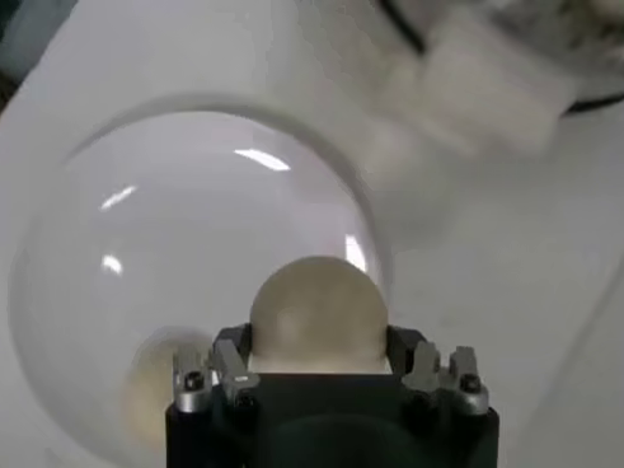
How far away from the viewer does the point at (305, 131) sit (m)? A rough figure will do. 0.39
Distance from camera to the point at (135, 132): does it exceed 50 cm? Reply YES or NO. NO.
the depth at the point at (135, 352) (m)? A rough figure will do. 0.37
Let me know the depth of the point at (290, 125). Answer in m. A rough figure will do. 0.39
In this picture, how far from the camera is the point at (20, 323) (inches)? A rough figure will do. 13
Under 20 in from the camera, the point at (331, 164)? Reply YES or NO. YES.
